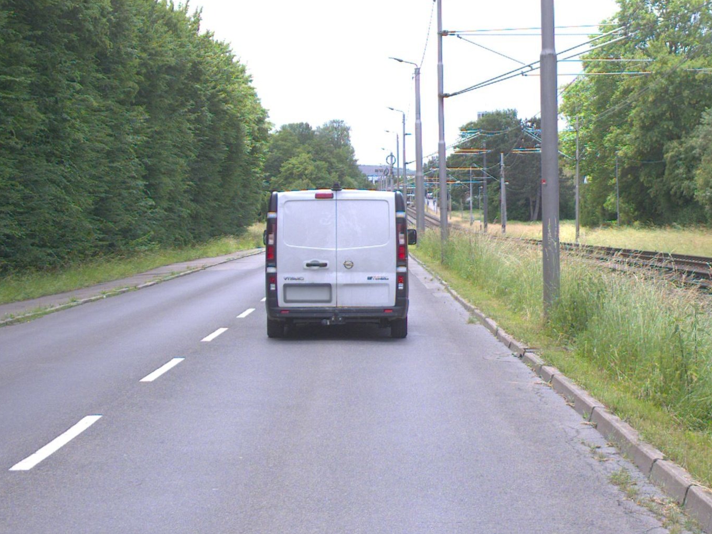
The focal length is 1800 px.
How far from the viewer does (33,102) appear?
144ft

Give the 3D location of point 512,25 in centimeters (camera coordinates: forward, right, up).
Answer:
(5440, 476, 727)

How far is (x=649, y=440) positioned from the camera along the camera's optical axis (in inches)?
459

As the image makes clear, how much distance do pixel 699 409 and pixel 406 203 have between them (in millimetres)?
9418

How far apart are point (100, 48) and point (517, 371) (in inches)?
1664

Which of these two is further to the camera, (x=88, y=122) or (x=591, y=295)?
(x=88, y=122)

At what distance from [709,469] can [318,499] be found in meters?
2.27

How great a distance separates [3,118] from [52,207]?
698 centimetres

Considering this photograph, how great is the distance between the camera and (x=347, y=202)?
877 inches

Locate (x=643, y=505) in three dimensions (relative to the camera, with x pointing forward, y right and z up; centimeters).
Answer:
(970, 155, -129)

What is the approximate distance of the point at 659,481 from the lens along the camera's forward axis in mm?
10495

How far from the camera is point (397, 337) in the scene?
75.2ft

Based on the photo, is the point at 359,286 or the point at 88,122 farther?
the point at 88,122

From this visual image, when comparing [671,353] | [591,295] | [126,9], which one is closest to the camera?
[671,353]

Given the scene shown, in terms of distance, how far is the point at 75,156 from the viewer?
5598cm

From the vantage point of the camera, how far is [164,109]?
7375 centimetres

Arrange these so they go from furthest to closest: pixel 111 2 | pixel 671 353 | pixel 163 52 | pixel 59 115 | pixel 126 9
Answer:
1. pixel 163 52
2. pixel 126 9
3. pixel 111 2
4. pixel 59 115
5. pixel 671 353

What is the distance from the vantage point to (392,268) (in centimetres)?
2225

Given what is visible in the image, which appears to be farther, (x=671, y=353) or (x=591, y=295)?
(x=591, y=295)

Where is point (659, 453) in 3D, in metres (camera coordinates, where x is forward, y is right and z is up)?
(11.09, 1.88, -1.15)

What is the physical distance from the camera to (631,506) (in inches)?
376

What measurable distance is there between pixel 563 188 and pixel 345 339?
11.1 ft

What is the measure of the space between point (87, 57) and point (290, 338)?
1212 inches
